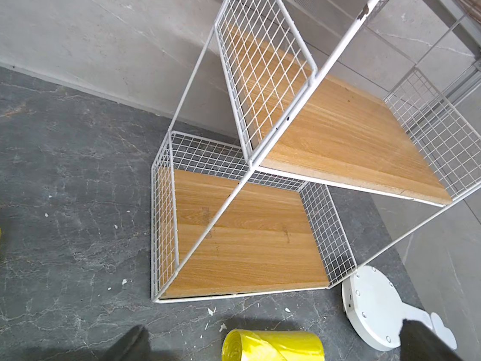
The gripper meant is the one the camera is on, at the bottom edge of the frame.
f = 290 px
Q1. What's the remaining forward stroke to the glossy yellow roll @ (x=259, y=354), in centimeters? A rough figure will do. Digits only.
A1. 14

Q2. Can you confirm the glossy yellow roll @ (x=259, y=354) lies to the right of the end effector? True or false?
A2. False

